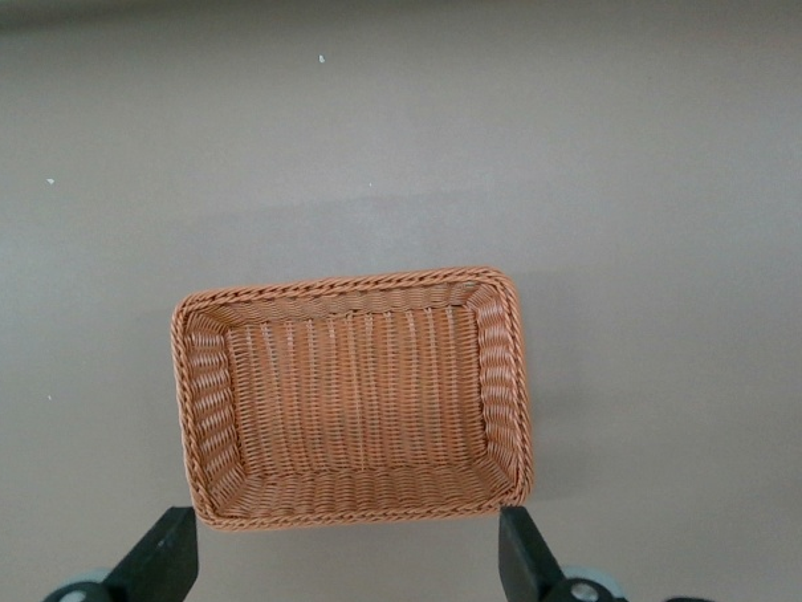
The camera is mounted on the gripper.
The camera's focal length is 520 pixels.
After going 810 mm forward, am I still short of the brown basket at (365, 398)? No.
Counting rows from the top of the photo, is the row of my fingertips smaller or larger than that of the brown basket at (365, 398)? Larger.
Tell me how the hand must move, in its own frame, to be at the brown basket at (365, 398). 8 mm left, then 50 mm down, then 380 mm forward.
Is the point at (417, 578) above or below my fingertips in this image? Below.
